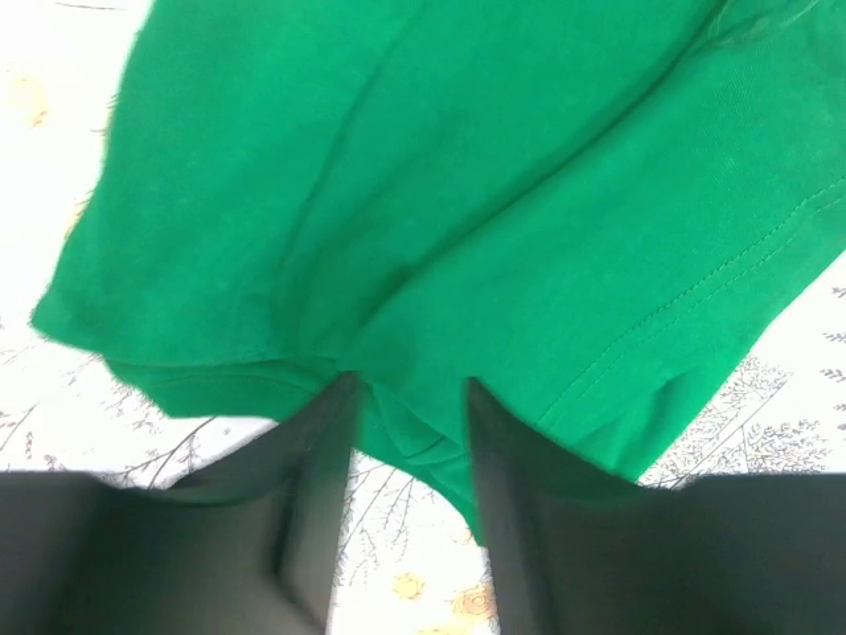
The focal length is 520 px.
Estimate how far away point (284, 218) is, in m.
0.17
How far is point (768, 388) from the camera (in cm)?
21.6
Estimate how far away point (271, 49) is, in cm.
15.0
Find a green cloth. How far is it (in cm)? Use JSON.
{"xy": [562, 201], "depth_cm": 17.2}
